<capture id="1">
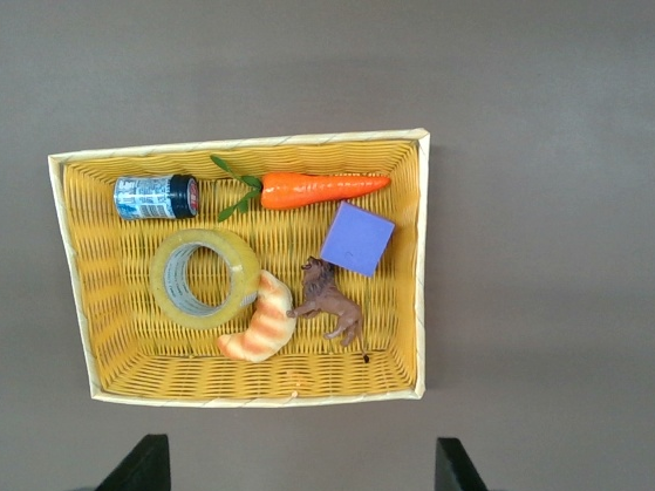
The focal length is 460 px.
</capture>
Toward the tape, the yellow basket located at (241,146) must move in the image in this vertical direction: down.
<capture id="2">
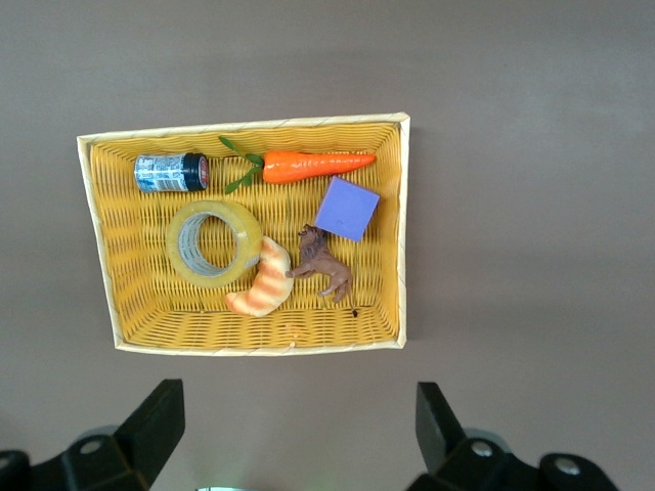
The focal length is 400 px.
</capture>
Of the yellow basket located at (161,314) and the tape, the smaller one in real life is the tape.
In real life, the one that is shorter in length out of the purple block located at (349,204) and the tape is the purple block.
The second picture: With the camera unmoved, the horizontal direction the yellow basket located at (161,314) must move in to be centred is right.
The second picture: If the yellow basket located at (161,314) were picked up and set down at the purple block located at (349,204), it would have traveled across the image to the right.
